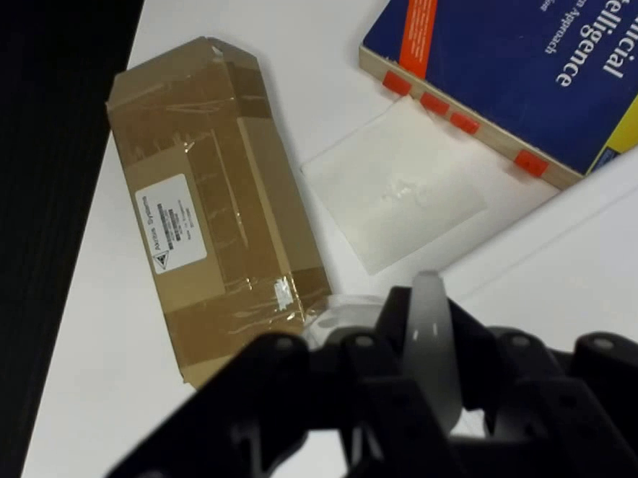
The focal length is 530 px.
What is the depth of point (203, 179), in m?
0.446
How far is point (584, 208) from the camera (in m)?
0.350
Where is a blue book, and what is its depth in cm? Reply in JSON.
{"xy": [553, 74], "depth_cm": 43.8}
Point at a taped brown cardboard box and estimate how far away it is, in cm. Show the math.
Location: (222, 220)
Endpoints: (141, 230), (295, 182)
Size in pixels = sqrt((295 - 141)^2 + (230 - 182)^2) = 161 px
Actual size: about 13.9 cm
Depth = focal length * actual size / size in pixels = 530 * 13.9 / 161 = 45.8 cm
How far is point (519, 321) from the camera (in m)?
0.352
